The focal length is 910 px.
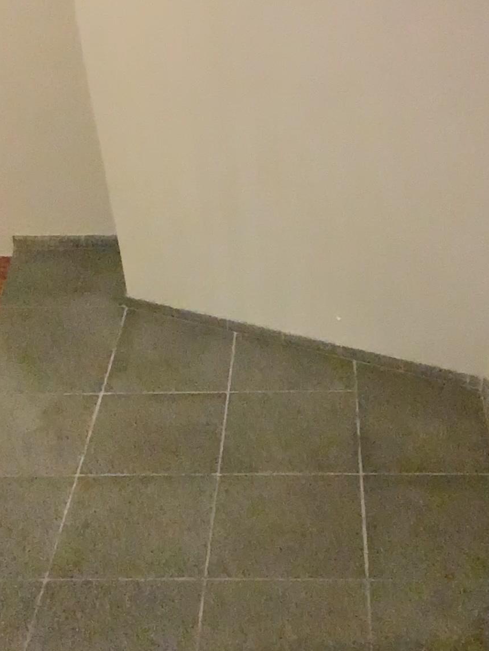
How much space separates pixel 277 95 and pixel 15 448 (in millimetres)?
1812

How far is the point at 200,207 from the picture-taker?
4223 mm

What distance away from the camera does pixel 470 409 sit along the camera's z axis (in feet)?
12.8

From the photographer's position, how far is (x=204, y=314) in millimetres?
4573

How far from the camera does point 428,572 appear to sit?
3171mm

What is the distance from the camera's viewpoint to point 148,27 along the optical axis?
383 centimetres

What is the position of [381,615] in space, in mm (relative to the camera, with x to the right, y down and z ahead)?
(463, 986, 3028)

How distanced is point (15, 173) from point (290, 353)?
1910mm

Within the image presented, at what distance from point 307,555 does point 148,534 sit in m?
0.61

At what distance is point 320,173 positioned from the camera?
383 cm

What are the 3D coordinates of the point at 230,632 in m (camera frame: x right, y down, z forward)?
(-0.05, 1.02, 2.97)

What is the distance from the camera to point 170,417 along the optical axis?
3969mm

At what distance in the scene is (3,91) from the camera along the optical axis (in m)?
4.84

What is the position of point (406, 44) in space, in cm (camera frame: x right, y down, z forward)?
(59, -102, 338)

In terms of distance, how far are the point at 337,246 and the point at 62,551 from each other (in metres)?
1.72

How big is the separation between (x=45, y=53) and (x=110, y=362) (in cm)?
162

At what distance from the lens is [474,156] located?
11.4 feet
